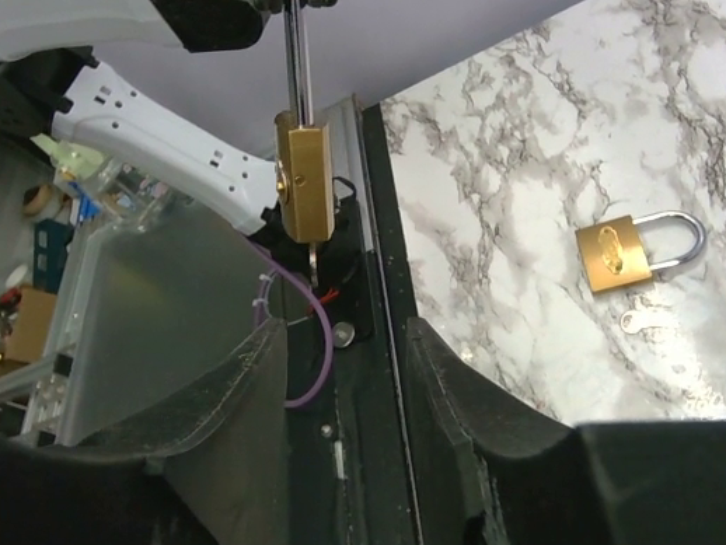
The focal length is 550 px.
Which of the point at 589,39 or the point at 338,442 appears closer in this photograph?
the point at 338,442

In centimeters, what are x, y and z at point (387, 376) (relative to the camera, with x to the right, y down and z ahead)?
(2.4, 10.3, 55.1)

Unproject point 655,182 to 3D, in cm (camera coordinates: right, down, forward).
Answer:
(27.3, -8.4, 50.5)

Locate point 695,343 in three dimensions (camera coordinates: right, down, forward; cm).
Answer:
(26.1, 5.6, 42.7)

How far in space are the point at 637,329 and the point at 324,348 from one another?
311 mm

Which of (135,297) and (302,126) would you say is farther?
(135,297)

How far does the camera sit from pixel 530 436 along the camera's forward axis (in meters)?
0.070

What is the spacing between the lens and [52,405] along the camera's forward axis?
31.29 inches

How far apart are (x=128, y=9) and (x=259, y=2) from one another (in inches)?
9.74

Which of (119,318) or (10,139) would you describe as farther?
(10,139)

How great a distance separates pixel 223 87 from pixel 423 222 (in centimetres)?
36.2

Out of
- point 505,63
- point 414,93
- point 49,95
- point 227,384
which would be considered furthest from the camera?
point 414,93

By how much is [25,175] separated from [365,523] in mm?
3082

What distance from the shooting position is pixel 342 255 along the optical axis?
0.618 metres

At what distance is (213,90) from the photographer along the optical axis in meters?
0.764

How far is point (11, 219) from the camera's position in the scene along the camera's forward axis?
2710 millimetres

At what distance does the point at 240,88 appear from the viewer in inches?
30.24

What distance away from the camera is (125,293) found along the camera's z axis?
0.842 m

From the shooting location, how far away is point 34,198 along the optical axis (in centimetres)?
267.7

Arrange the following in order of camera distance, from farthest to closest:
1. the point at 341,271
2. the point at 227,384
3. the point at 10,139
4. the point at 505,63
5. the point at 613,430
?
the point at 10,139
the point at 505,63
the point at 341,271
the point at 227,384
the point at 613,430

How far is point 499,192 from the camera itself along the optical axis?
0.589 meters

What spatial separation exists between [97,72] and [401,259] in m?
0.345

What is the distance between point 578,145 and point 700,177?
0.122m
